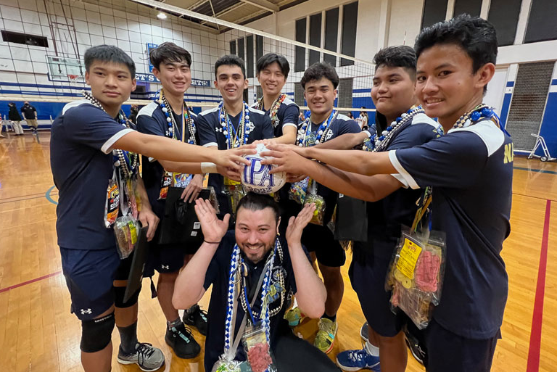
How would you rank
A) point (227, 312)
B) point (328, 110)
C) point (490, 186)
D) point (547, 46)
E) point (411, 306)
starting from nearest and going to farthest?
1. point (490, 186)
2. point (411, 306)
3. point (227, 312)
4. point (328, 110)
5. point (547, 46)

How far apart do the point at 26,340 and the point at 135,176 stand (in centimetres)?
183

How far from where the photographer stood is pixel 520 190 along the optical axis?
621cm

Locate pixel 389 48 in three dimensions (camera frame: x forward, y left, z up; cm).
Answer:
(154, -64, 79)

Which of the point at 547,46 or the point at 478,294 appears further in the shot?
the point at 547,46

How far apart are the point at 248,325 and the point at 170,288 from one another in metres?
0.99

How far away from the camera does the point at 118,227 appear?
62.4 inches

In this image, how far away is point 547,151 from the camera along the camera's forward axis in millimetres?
9662

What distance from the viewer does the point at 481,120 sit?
1014 mm

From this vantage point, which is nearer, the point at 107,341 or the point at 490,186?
the point at 490,186

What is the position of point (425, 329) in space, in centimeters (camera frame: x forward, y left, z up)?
(124, -68, -67)

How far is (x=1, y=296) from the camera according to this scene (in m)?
2.82

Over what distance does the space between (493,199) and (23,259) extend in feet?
16.0

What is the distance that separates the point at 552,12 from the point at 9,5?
22.9m

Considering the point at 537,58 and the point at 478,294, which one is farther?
the point at 537,58

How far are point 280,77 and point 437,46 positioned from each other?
1928mm

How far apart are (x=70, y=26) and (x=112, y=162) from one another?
1669 centimetres

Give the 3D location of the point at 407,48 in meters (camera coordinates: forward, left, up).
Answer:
(1.51, -0.73, 0.78)

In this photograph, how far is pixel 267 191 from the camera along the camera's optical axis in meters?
1.46

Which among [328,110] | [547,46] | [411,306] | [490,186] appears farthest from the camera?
[547,46]

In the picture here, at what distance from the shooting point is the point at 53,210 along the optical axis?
16.8 ft

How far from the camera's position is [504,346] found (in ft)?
7.22

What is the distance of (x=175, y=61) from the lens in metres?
2.03
